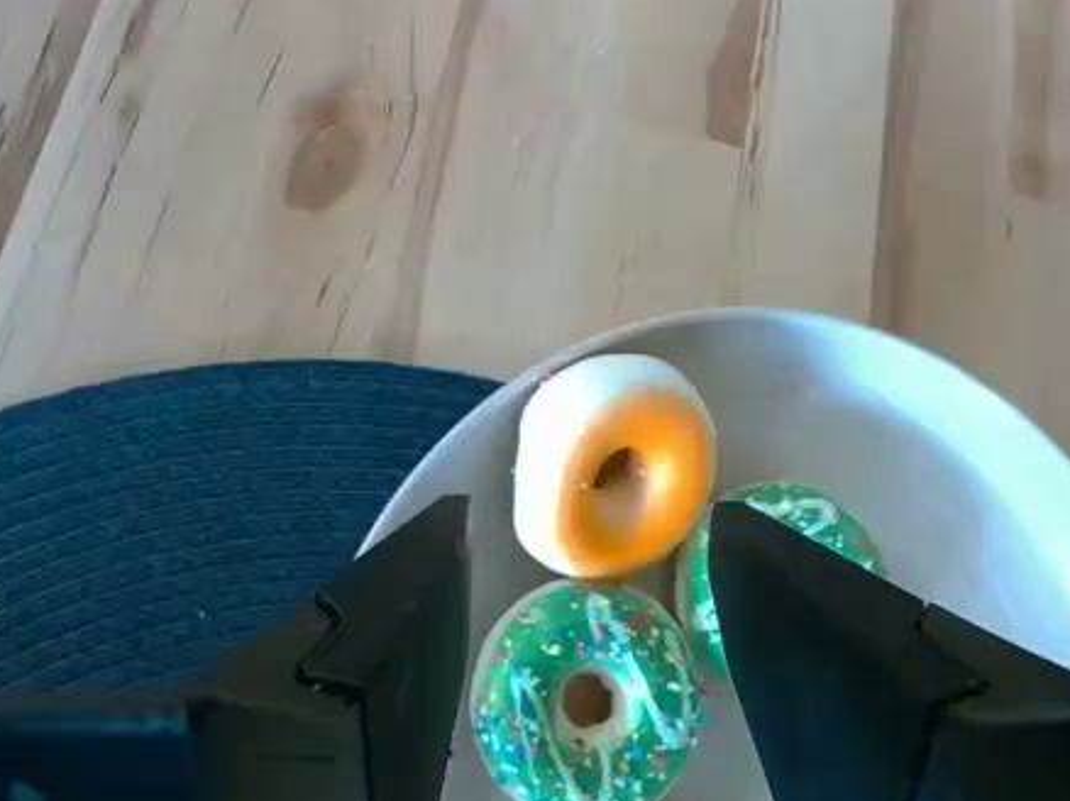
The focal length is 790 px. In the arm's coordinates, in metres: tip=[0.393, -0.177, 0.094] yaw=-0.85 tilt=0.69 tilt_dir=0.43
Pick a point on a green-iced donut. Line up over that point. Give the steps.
Green-iced donut: pixel (585, 680)
Where the gripper would land: (507, 585)
Gap right in the picture ≈ 0.016 m
Gap up in the picture ≈ -0.021 m
Picture right, in the arm's axes = (cos(yaw), sin(yaw)) = (cos(-0.85), sin(-0.85)) = (0.660, -0.751)
Picture up, in the arm's axes = (-sin(yaw), cos(yaw)) = (0.751, 0.660)
Move = gap right × picture right + gap up × picture up = 0.016 × (0.660, -0.751) + (-0.021) × (0.751, 0.660) = (-0.005, -0.026) m
Goal = tip + move = (0.393, -0.177) + (-0.005, -0.026) = (0.388, -0.203) m
Length of the move = √((-0.005)² + (-0.026)²) = 0.026 m
Already lined up (within 0.02 m)? 0.026 ≥ 0.02, so no
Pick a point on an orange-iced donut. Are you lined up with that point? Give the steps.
Orange-iced donut: pixel (609, 467)
Where the gripper would land: (507, 585)
Gap right in the picture ≈ 0.019 m
Gap up in the picture ≈ 0.023 m
Picture right, in the arm's axes = (cos(yaw), sin(yaw)) = (cos(-0.85), sin(-0.85)) = (0.660, -0.751)
Picture up, in the arm's axes = (-sin(yaw), cos(yaw)) = (0.751, 0.660)
Move = gap right × picture right + gap up × picture up = 0.019 × (0.660, -0.751) + 0.023 × (0.751, 0.660) = (0.030, 0.001) m
Goal = tip + move = (0.393, -0.177) + (0.030, 0.001) = (0.423, -0.176) m
Length of the move = √(0.030² + 0.001²) = 0.030 m
Lined up (within 0.02 m)? 0.030 ≥ 0.02, so no
